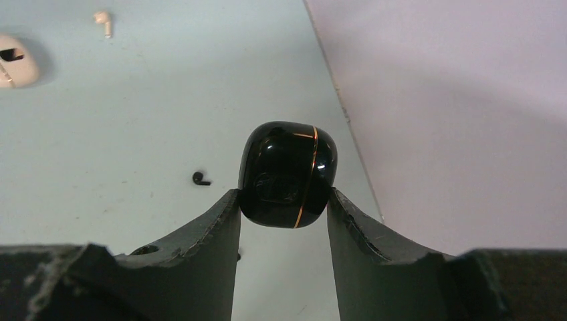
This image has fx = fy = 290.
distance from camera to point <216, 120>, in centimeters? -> 45.9 centimeters
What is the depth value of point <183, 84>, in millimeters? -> 431 millimeters
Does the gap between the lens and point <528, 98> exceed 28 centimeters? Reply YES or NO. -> YES
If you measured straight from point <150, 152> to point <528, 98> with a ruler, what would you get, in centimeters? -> 58.9 centimeters
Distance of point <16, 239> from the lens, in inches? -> 11.6 inches
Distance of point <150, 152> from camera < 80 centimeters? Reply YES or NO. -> YES
